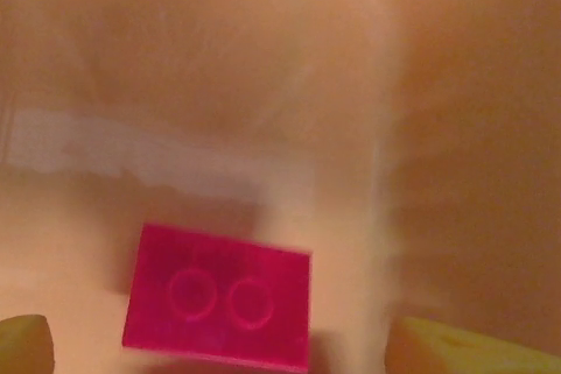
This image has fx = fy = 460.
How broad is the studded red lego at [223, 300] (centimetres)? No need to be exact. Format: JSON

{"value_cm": 3}

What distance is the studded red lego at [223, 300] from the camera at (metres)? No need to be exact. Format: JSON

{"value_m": 0.12}

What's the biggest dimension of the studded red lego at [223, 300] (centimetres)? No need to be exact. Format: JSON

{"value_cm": 5}

